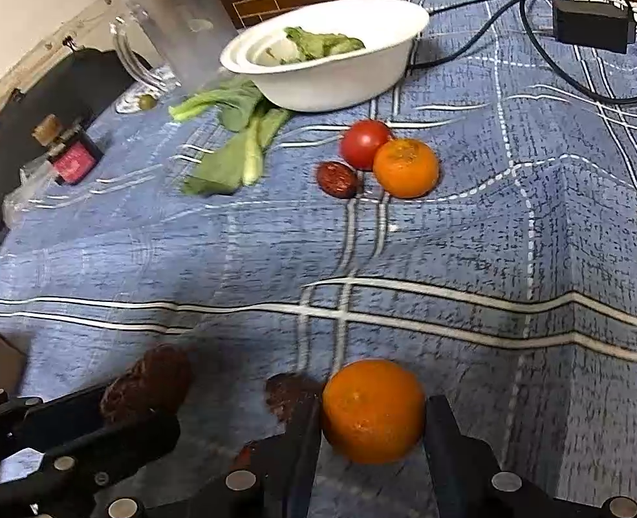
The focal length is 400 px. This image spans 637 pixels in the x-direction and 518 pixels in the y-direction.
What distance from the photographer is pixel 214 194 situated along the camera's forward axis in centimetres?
24.7

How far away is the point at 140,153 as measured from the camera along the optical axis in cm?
37.4

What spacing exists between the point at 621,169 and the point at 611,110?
74mm

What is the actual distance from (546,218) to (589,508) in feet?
0.39

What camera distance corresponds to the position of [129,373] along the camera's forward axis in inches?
5.61

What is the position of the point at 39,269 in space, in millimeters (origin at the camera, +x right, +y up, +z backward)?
(-273, -2, -318)

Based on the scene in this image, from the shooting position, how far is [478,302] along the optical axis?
141 millimetres

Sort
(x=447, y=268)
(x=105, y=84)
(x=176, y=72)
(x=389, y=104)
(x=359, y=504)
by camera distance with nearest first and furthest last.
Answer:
(x=359, y=504) < (x=447, y=268) < (x=389, y=104) < (x=176, y=72) < (x=105, y=84)

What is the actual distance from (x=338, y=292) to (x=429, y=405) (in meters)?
0.06

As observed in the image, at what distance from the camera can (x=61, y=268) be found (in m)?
0.30

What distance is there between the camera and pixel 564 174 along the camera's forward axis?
141mm

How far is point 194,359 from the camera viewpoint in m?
0.17

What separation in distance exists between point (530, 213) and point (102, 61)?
1.39m

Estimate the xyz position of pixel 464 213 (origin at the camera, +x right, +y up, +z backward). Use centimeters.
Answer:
(6.9, 2.3, -18.0)

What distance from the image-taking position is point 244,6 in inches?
37.74

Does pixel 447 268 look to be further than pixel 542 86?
No

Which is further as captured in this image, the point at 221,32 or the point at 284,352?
the point at 221,32
